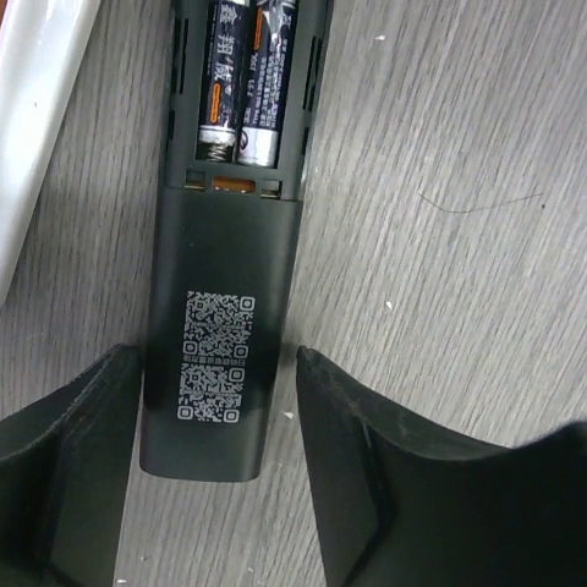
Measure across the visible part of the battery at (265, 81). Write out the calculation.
Real size ≈ 1.0 cm
Edges: (247, 79), (288, 85)
Apparent size = √((288 − 247)² + (85 − 79)²) = 41 px
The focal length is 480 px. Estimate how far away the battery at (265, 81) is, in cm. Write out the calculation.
Depth = focal length × real size ÷ apparent size = 480 × 1.0 ÷ 41 = 11.7 cm
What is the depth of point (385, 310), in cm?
15.2
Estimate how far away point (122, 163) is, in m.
0.133
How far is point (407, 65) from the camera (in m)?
0.129
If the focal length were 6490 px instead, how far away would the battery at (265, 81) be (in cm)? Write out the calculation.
Depth = focal length × real size ÷ apparent size = 6490 × 1.0 ÷ 41 = 158.3 cm
